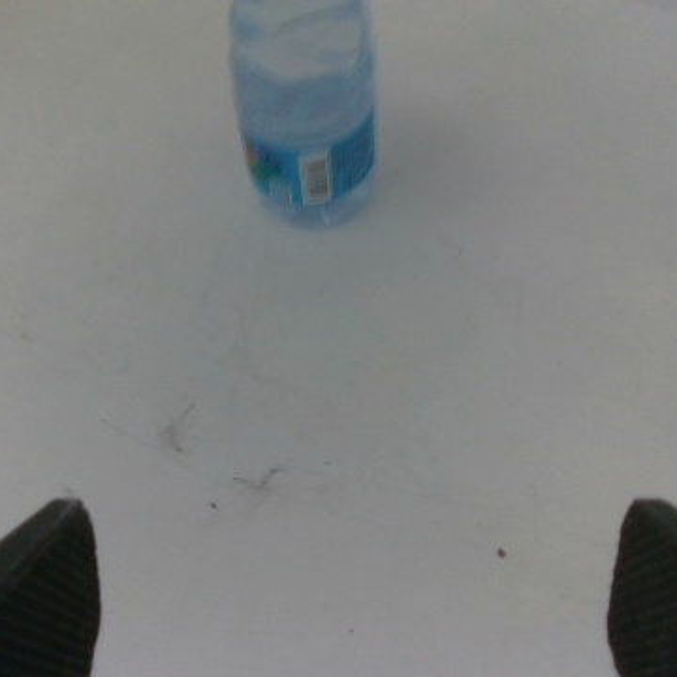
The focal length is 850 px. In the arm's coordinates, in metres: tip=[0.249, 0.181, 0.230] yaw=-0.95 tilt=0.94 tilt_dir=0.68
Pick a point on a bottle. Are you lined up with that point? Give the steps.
Bottle: pixel (307, 113)
Going straight down, the gripper lands: below the image
Gap right in the image ≈ -0.019 m
Gap up in the image ≈ 0.241 m
Image right, in the arm's axes = (cos(yaw), sin(yaw)) = (cos(-0.95), sin(-0.95)) = (0.582, -0.813)
Image up, in the arm's axes = (-sin(yaw), cos(yaw)) = (0.813, 0.582)
Move = gap right · image right + gap up · image up = -0.019 · (0.582, -0.813) + 0.241 · (0.813, 0.582) = (0.185, 0.156) m
New position = tip + move = (0.249, 0.181) + (0.185, 0.156) = (0.434, 0.337) m
Length of the move = √(0.185² + 0.156²) = 0.242 m
Lined up (within 0.02 m)? 0.242 ≥ 0.02, so no
